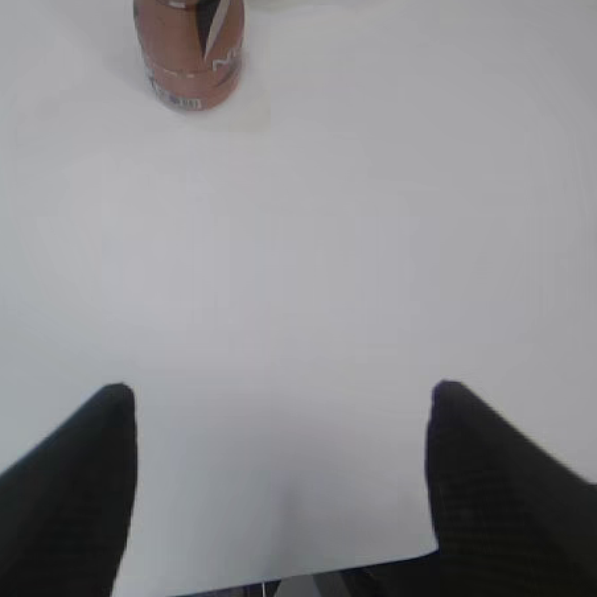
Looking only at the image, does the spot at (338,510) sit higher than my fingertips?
No.
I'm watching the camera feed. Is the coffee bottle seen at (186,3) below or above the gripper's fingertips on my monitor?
Above.
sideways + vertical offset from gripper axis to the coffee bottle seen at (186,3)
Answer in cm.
4.2 cm to the left, then 7.5 cm up.
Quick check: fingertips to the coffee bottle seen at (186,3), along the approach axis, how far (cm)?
21.8 cm.
